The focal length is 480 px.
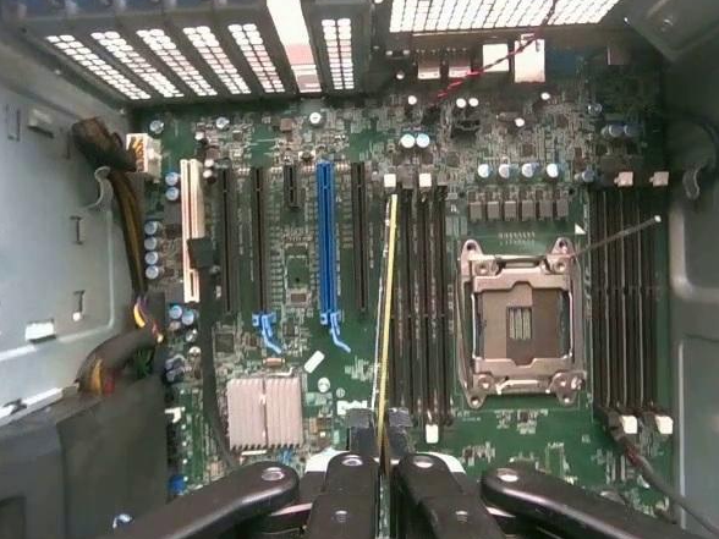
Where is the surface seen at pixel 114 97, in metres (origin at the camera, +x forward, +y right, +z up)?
(0.276, -0.144, 0.101)

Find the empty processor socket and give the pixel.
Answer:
(521,322)

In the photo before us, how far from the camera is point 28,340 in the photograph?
204 mm

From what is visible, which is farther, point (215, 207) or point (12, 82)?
point (215, 207)

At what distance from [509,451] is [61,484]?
241mm

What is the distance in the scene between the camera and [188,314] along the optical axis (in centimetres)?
29.4

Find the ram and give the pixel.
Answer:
(388, 298)

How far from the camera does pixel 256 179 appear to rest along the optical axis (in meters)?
0.290

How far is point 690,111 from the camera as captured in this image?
0.273 meters

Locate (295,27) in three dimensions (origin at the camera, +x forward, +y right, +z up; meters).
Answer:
(0.213, -0.029, 0.109)

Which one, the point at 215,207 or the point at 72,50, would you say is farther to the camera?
the point at 215,207

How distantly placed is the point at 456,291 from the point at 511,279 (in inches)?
1.32

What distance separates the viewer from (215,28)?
20.5cm

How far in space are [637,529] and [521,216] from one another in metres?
0.228

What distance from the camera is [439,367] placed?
29.6 cm

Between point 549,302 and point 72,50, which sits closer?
point 72,50

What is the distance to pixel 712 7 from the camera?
0.209m

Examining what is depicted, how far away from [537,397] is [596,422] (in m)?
0.039

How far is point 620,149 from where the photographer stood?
0.295 meters
